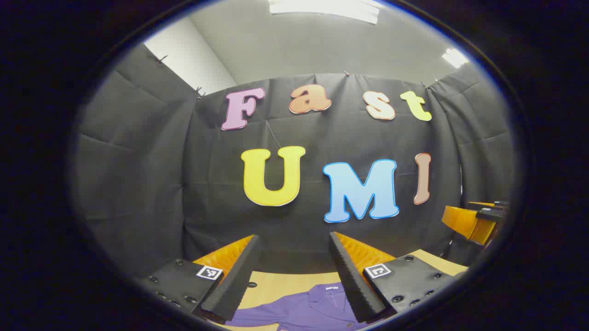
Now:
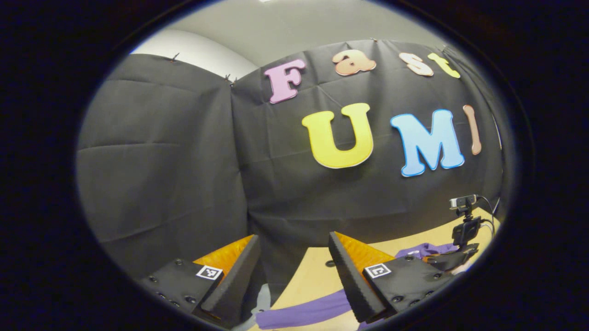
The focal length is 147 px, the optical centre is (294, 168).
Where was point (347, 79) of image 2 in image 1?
[296, 117]
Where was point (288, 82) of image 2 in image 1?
[242, 111]
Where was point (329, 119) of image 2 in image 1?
[265, 158]
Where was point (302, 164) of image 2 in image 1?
[233, 195]
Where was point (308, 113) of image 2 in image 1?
[249, 147]
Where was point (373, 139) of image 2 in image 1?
[300, 184]
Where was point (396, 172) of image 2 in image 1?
[319, 216]
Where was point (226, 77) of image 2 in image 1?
[197, 90]
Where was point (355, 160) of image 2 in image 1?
[279, 201]
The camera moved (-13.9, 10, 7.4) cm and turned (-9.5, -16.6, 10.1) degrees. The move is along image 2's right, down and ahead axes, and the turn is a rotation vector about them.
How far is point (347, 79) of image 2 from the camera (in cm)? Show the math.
Same point in image 1: (296, 117)
Lens distortion: too large to triangulate
Depth ≈ 68.6 cm
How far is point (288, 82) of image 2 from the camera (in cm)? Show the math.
Same point in image 1: (242, 111)
Lens distortion: too large to triangulate
Depth ≈ 84.6 cm
